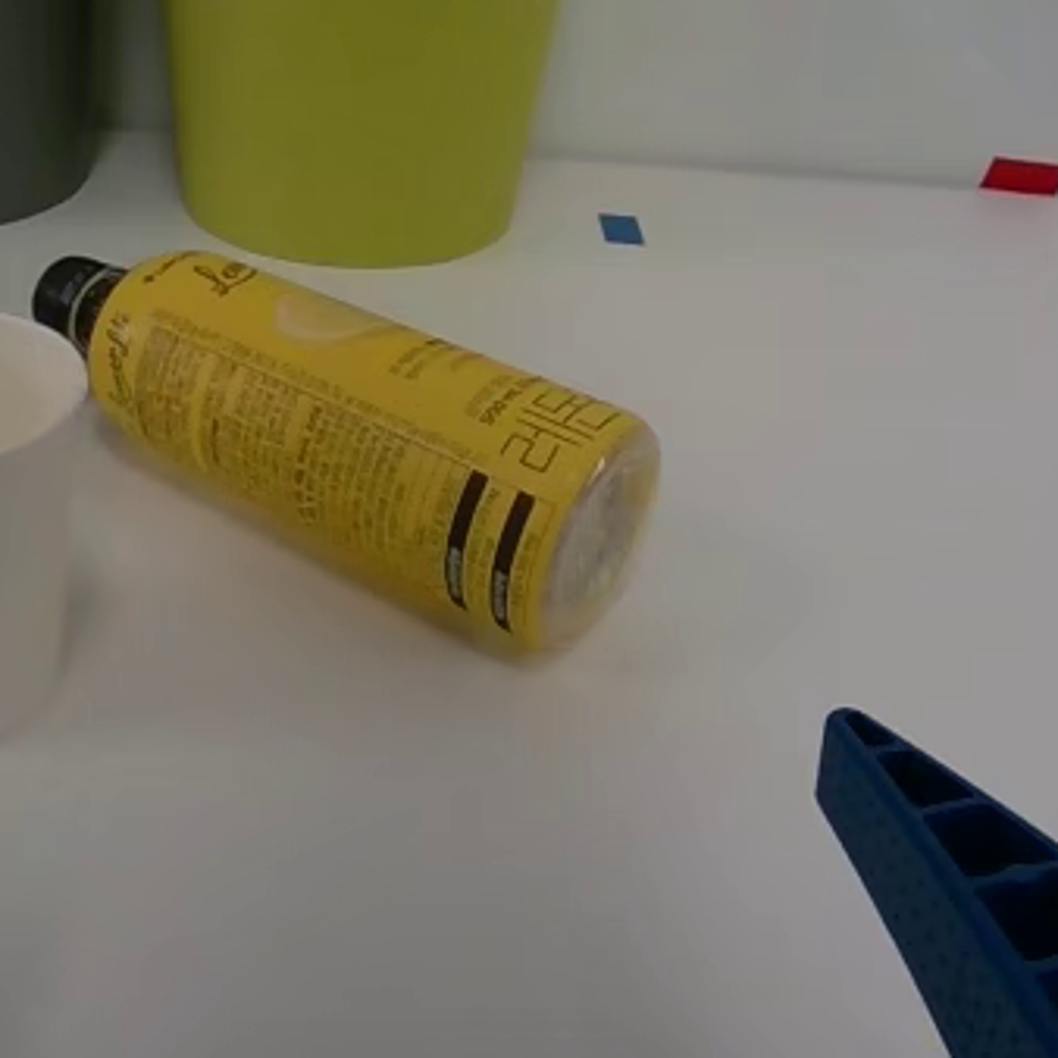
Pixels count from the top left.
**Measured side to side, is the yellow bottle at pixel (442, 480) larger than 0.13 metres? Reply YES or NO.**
NO

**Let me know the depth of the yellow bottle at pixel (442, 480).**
About 0.298 metres.

